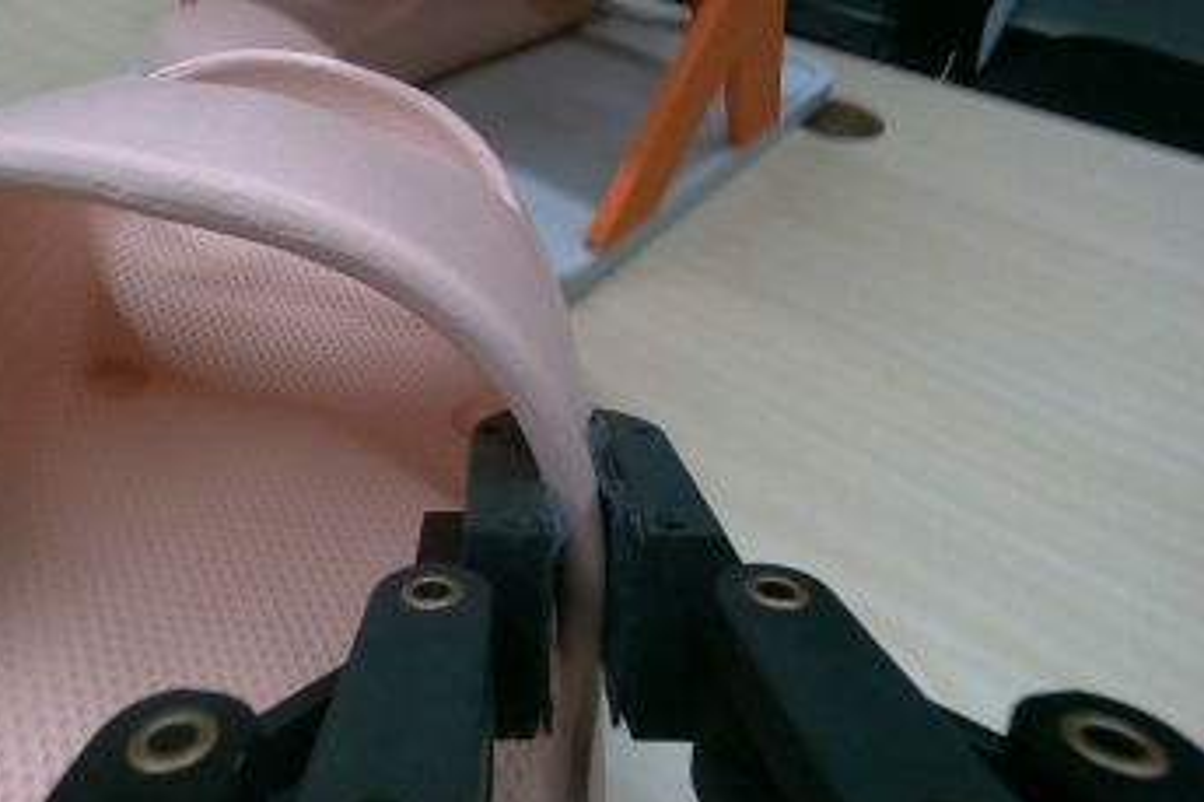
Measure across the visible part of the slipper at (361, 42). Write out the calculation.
True span: about 17.3 cm
Edge pixels: (148, 42), (526, 42)
Apparent span = 526 - 148 = 378 px
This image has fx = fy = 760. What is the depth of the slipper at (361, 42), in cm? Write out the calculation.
Distance = focal length * true span / apparent span = 760 * 17.3 / 378 = 34.8 cm
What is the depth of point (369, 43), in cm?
30.6
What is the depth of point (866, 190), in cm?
31.9
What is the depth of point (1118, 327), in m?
0.26
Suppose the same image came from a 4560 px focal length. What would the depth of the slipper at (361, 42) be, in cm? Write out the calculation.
Distance = focal length * true span / apparent span = 4560 * 17.3 / 378 = 208.7 cm
